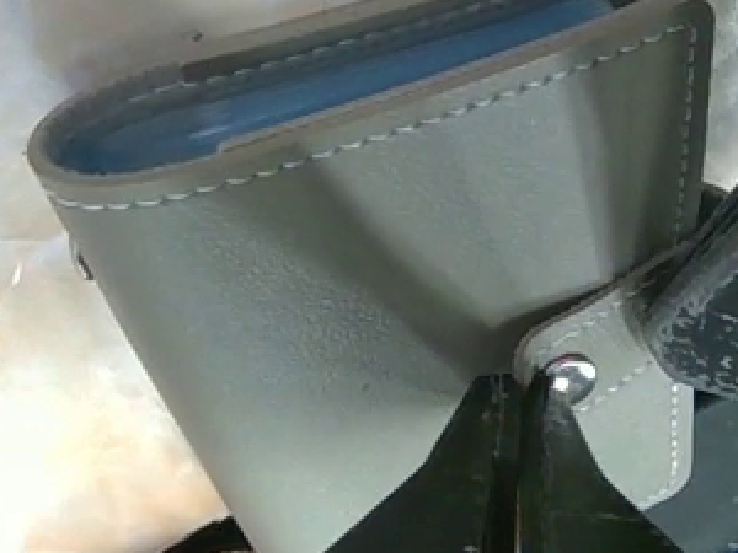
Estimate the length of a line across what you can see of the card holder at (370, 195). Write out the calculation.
Physical size ≈ 7.2 cm
Edge pixels: (129, 338), (697, 207)
Size in pixels = √((697 − 129)² + (338 − 207)²) = 583 px
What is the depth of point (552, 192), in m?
0.127
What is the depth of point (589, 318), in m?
0.142
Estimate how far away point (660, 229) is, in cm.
13.9
